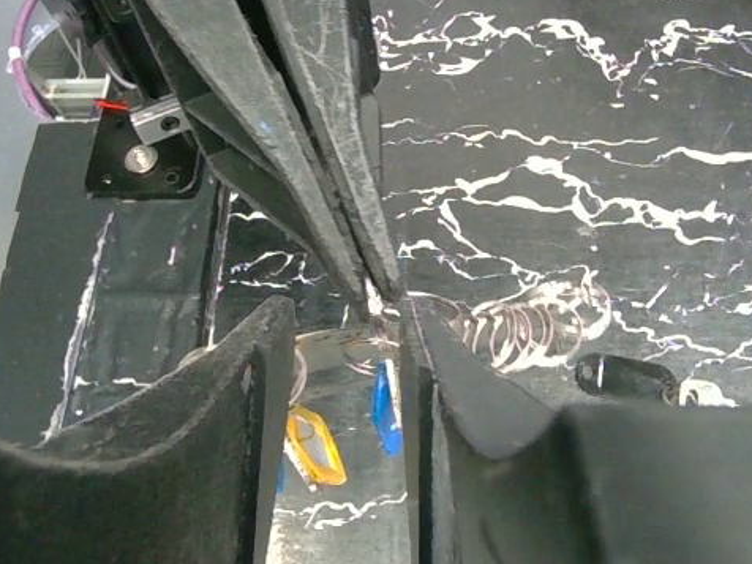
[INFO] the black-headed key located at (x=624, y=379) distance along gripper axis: 8 cm
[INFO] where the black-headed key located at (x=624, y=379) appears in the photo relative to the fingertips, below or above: Below
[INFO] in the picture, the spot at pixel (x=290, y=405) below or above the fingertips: Below
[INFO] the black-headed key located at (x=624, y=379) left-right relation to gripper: Right
